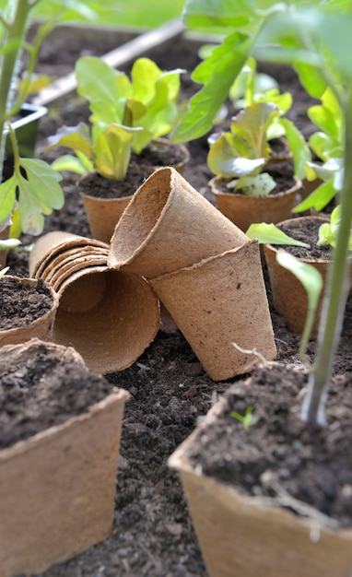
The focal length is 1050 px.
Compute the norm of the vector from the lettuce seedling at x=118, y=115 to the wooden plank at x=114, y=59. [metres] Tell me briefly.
Approximately 0.40m.
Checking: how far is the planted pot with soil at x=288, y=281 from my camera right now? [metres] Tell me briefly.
0.73m or so.
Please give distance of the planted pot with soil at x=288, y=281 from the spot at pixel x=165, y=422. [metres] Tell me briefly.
About 0.14m, straight-line.
